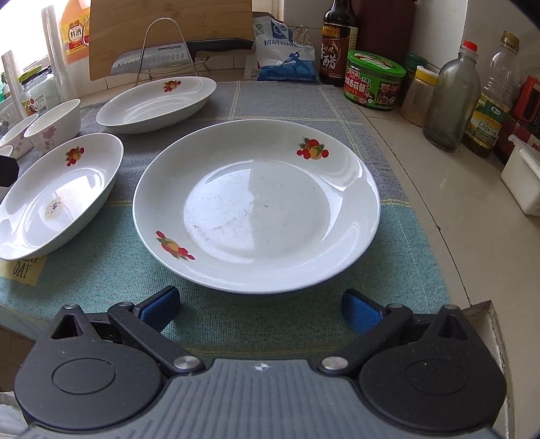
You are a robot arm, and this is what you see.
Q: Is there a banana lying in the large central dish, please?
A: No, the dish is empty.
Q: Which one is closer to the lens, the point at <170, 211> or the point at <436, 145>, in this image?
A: The point at <170, 211>
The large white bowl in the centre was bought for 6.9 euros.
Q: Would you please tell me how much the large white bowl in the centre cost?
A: The large white bowl in the centre cost 6.9 euros.
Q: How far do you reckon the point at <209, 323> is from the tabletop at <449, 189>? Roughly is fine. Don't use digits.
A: Eleven inches
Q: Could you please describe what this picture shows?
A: A black two-fingered gripper is positioned in front of white dishes with small floral decorations on a blue-green mat, with bottles, containers and a knife further back.
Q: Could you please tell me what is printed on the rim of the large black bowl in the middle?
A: The bowl is white; its rim has fruit or flower motifs.
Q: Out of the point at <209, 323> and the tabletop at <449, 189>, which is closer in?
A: The point at <209, 323>
